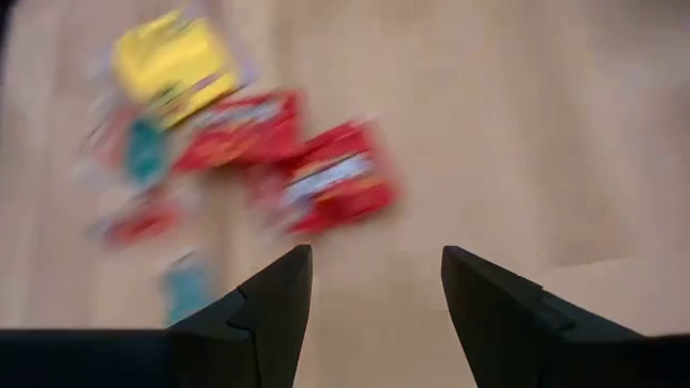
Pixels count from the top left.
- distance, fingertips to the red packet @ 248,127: 14.9 cm
